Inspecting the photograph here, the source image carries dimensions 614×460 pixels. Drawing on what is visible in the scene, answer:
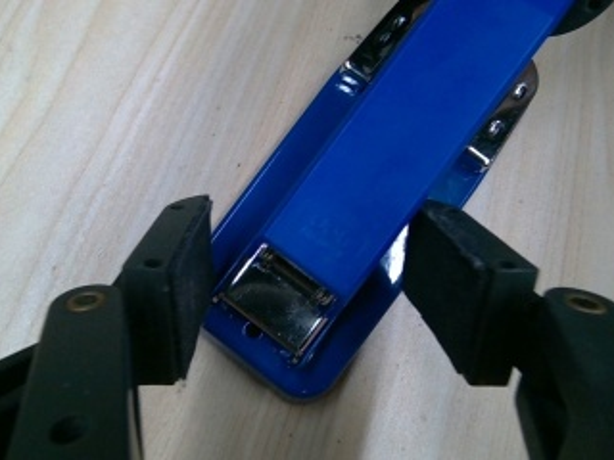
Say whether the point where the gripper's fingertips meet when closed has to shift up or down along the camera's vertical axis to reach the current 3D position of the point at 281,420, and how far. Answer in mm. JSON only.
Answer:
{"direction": "down", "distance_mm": 48}

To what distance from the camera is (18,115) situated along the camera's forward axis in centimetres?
12.2

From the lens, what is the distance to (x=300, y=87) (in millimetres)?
140

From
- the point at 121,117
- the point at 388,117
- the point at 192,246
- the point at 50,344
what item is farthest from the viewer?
the point at 121,117

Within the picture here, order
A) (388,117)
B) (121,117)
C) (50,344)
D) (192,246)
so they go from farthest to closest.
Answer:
(121,117) → (388,117) → (192,246) → (50,344)

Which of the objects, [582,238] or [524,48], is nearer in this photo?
[524,48]

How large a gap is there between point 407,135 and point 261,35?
0.245 ft

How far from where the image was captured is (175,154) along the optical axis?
12.6 centimetres

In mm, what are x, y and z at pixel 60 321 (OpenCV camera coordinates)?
(-37, 14, 61)

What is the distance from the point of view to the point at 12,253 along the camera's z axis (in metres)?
0.110

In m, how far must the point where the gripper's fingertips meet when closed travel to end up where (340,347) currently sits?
0.030

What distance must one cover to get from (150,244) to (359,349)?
0.224ft

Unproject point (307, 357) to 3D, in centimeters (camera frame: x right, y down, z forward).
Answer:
(0.0, 3.3, 10.8)

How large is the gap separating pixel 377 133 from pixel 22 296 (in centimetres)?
10.3

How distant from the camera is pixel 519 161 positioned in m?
0.145

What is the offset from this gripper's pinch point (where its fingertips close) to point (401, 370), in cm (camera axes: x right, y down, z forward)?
(2.3, 3.8, 0.6)

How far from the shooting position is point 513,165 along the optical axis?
144 mm

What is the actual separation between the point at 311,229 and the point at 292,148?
0.128 feet

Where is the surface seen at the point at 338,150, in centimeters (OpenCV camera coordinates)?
(0.7, -1.9, 9.8)

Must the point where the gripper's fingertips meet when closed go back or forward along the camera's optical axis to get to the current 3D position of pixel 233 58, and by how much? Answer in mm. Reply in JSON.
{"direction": "forward", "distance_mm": 27}

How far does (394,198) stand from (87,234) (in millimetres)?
85

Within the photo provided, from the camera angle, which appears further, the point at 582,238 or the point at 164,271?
the point at 582,238

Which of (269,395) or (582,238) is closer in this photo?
(269,395)

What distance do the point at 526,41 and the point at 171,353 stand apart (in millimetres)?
106

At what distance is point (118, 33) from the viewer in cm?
13.5

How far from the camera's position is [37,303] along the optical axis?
108 millimetres

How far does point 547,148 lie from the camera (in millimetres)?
148
